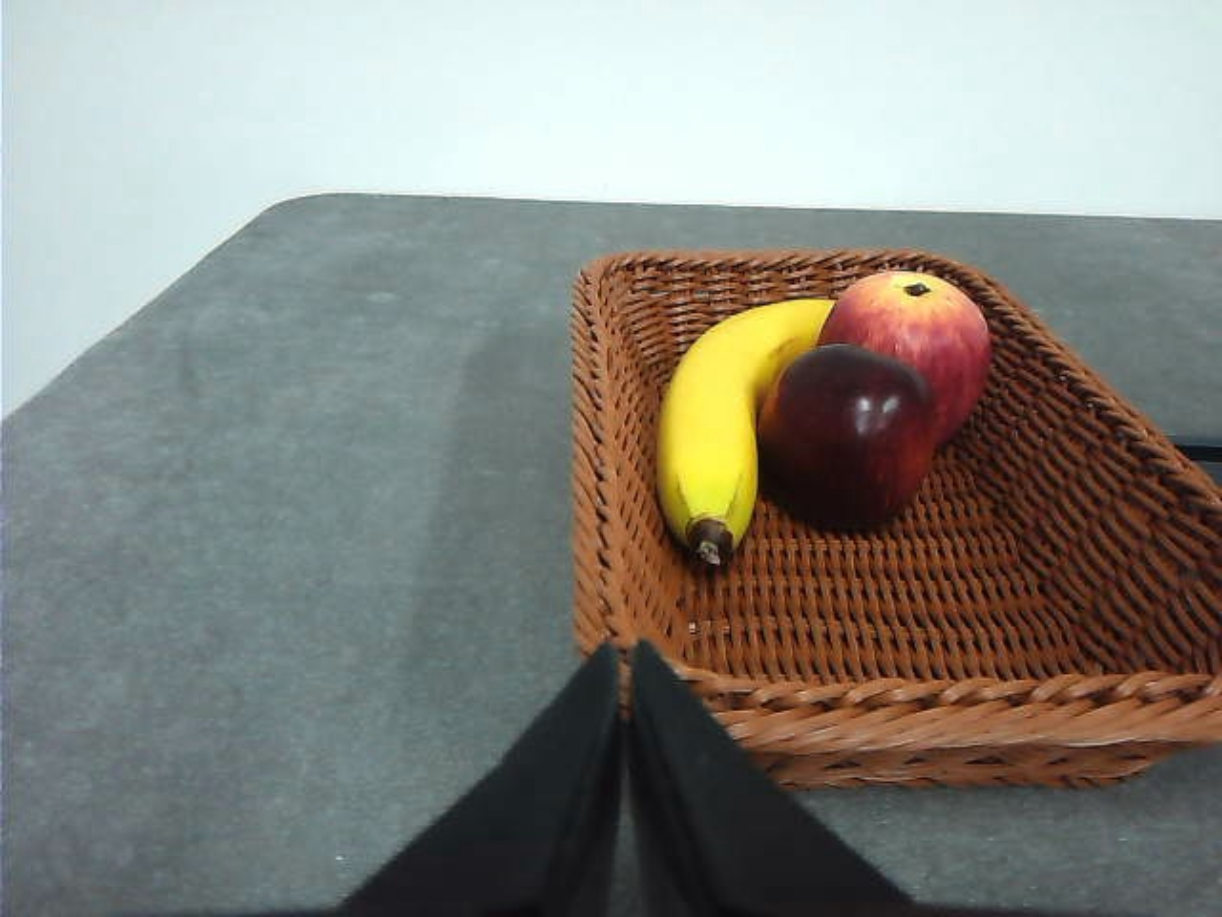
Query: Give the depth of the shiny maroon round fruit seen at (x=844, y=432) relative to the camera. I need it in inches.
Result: About 11.9 inches.
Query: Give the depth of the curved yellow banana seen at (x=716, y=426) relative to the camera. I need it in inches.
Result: About 12.3 inches.
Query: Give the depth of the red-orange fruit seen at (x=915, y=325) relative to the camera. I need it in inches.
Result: About 13.4 inches.
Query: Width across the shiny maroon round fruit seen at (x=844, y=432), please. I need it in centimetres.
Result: About 6.1 centimetres.
